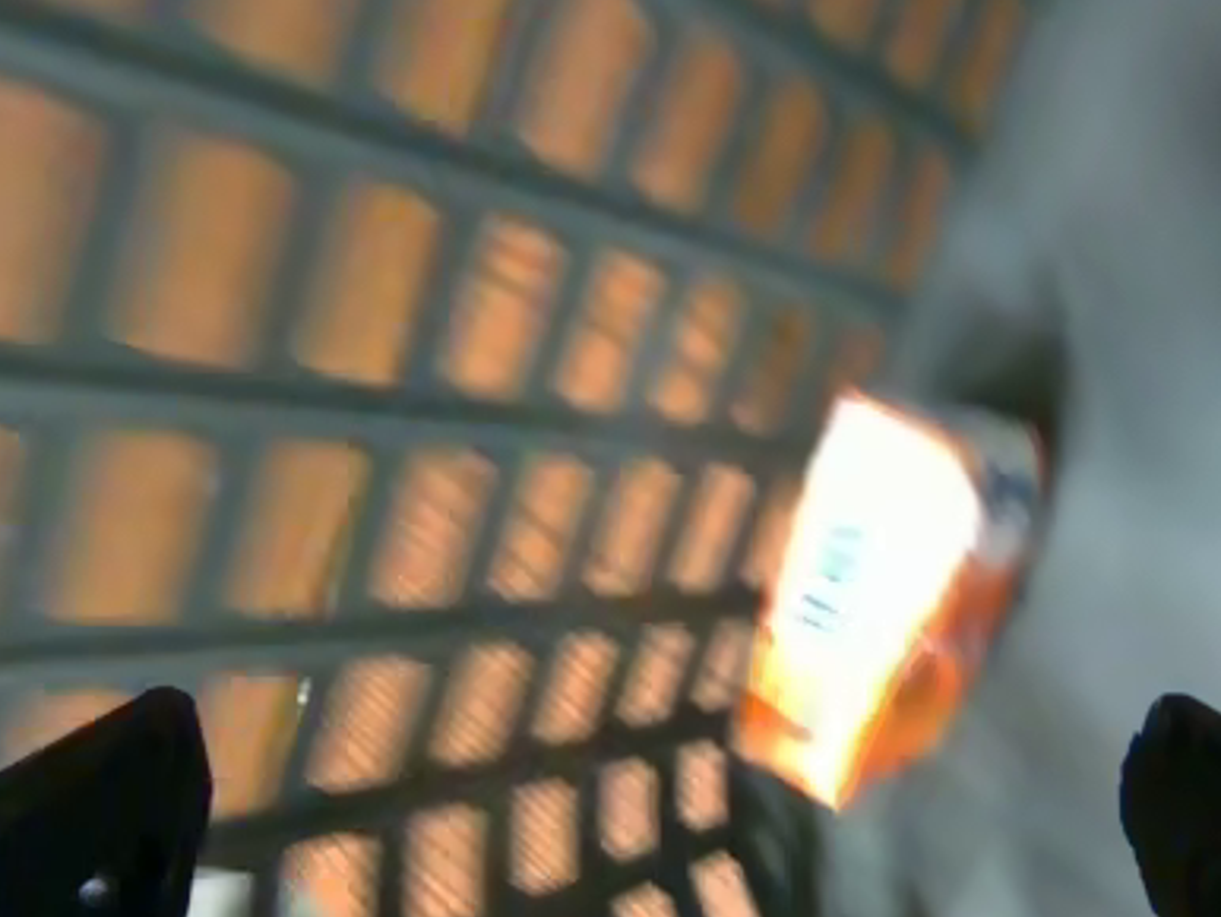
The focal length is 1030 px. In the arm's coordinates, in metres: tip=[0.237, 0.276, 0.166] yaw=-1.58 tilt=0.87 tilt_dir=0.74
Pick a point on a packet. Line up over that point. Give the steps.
Packet: pixel (887, 605)
Going straight down, the gripper lands at: (1090, 638)
Error right in the image ≈ -0.021 m
Error up in the image ≈ 0.008 m
Image right, in the arm's axes = (cos(yaw), sin(yaw)) = (cos(-1.58), sin(-1.58)) = (-0.009, -1.000)
Image up, in the arm's axes = (-sin(yaw), cos(yaw)) = (1.000, -0.009)
Move = error right × image right + error up × image up = -0.021 × (-0.009, -1.000) + 0.008 × (1.000, -0.009) = (0.008, 0.021) m
Target = tip + move = (0.237, 0.276) + (0.008, 0.021) = (0.245, 0.297) m
Length of the move = √(0.008² + 0.021²) = 0.022 m
Lined up already (within 0.02 m)? 0.022 ≥ 0.02, so no
